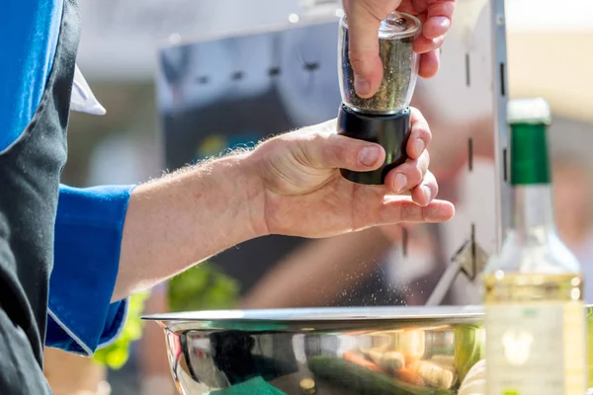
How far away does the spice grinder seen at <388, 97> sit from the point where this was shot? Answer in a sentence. The picture puts the spice grinder seen at <388, 97> at a depth of 1054 millimeters.
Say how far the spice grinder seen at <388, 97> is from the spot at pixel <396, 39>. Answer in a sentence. From the spice grinder seen at <388, 97> to the spot at pixel <396, 39> it is 47 millimeters.
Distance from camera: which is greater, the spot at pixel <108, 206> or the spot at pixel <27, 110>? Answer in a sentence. Out of the spot at pixel <108, 206> and the spot at pixel <27, 110>, the one further from the camera is the spot at pixel <108, 206>.
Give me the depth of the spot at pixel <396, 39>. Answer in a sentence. The scene depth at the spot at pixel <396, 39> is 1035 millimeters.
